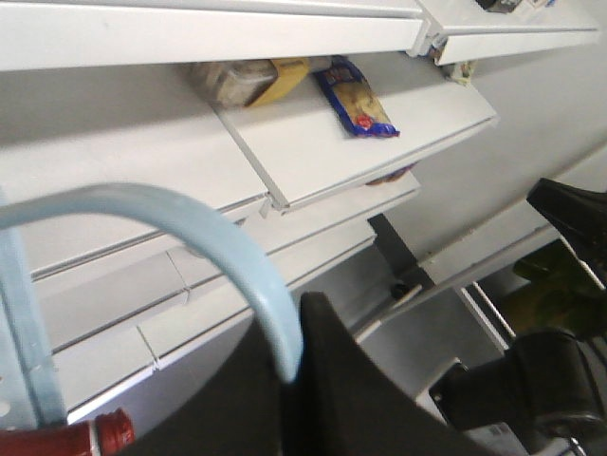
Q: Can you measure the point at (302, 26) to the point at (28, 60) in centimeters? Return JSON.
A: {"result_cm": 17.9}
Q: I'd like the distance from the camera to the point at (58, 30). I need it in centimeters. Return JSON.
A: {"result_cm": 21.7}
Q: From this vantage point, how far off is the point at (28, 60) in centimeters? Return JSON.
A: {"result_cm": 21.8}
Q: Need to know if the point at (302, 26) is further from the camera than the point at (278, 249). Return JSON.
A: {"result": false}
Q: How much farther into the scene does the point at (503, 83) lie than the point at (403, 107) in centimeters? Return JSON.
A: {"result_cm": 36.4}
Q: Please report the distance between the lens and the point at (513, 357). I need it in centimeters. Return JSON.
A: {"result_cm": 49.7}
